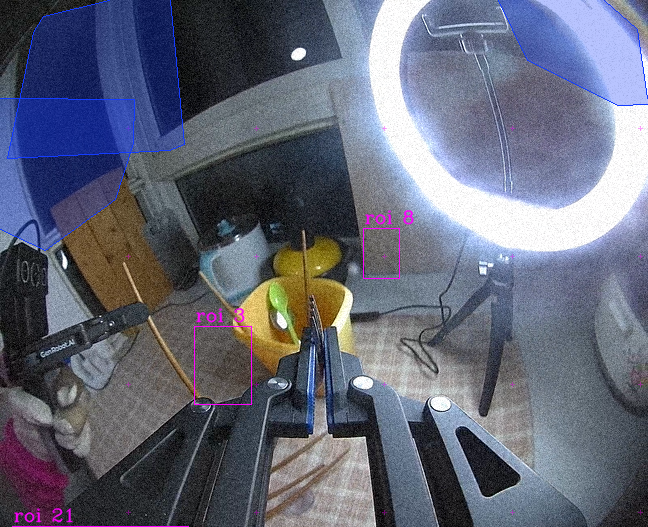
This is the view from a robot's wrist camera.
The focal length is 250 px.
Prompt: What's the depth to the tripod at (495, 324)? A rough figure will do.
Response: 216 mm.

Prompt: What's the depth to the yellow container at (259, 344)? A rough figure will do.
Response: 269 mm.

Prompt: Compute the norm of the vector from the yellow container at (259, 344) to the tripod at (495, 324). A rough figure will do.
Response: 266 mm.

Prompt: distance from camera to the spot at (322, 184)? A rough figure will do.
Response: 597 mm.

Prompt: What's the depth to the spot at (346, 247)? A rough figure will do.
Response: 518 mm.

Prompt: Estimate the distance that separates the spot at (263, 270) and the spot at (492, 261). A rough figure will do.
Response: 501 mm.

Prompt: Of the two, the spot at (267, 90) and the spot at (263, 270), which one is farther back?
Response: The spot at (263, 270).

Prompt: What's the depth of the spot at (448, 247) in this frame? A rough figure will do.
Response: 460 mm.

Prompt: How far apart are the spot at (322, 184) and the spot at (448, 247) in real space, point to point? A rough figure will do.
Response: 334 mm.

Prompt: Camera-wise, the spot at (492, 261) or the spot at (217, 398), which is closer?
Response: The spot at (492, 261).

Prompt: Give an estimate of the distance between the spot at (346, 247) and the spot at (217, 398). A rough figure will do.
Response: 388 mm.

